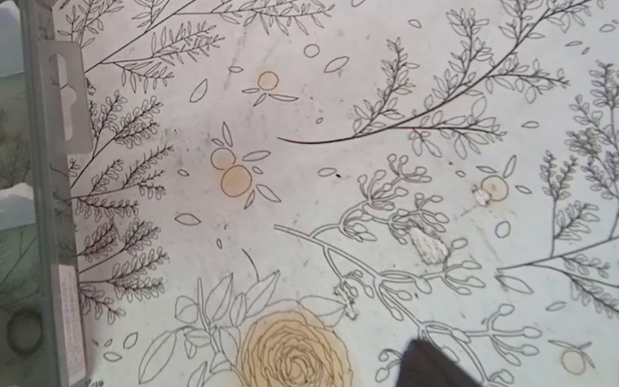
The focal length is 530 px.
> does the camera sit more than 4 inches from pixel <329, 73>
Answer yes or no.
yes
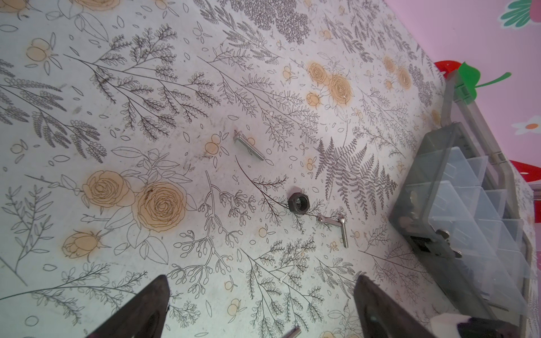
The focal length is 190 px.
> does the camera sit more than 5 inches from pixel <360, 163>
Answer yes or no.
yes
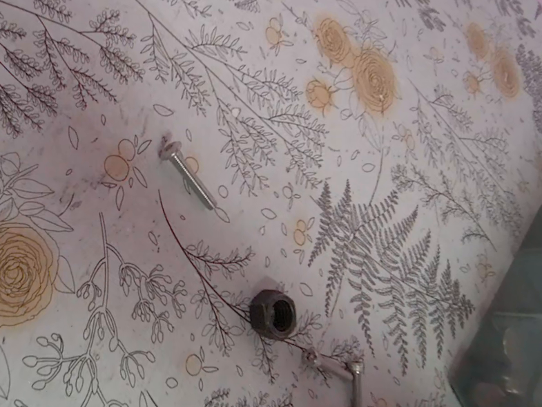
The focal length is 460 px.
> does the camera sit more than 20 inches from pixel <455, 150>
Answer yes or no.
no
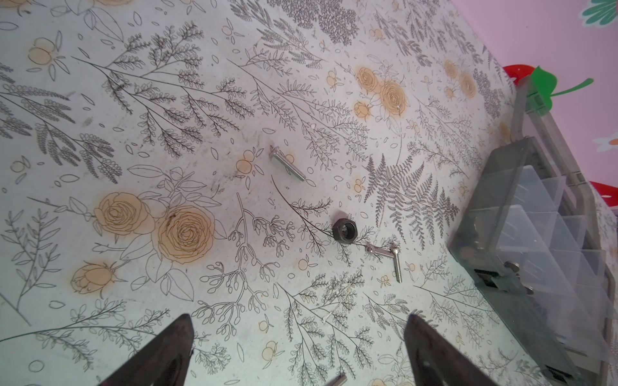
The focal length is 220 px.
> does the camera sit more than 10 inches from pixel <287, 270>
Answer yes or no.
no
